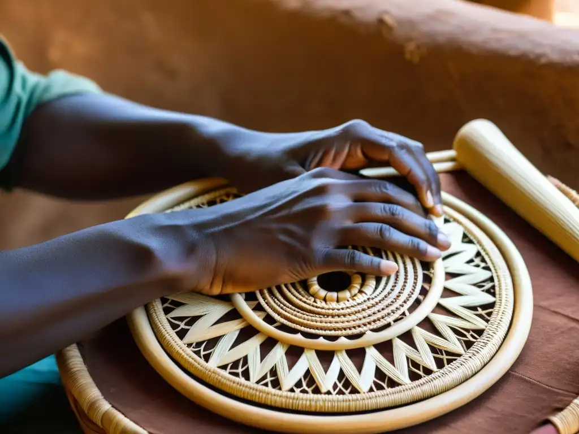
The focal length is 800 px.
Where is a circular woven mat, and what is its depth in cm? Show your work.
Pixel: (344, 326)
Edge pixels: (141, 346), (511, 312)
Apparent span = √((511 - 141)² + (346 - 312)²) = 372 px
True span ≈ 26.0 cm
Distance = focal length × true span / apparent span = 800 × 26.0 / 372 = 55.9 cm
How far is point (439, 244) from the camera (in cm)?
61.1
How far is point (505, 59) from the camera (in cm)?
80.8
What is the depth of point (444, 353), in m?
0.550
